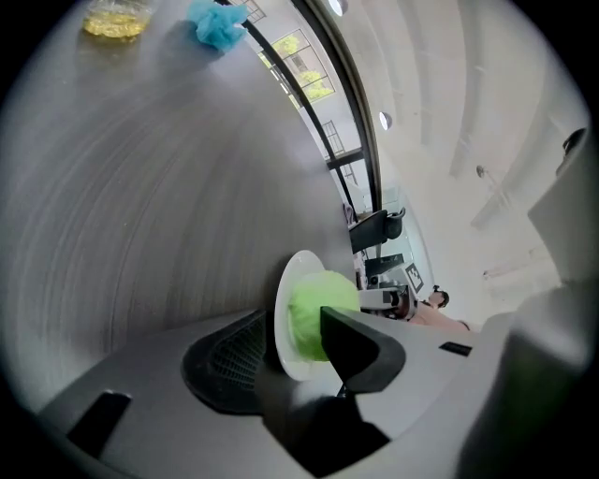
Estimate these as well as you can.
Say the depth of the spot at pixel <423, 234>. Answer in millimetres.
Around 2814 mm

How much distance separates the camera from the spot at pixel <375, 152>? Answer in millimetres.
Around 539 mm

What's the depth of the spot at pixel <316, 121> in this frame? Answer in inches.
Around 18.2 in

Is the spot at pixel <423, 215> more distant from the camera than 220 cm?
Yep

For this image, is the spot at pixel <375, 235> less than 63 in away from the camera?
Yep

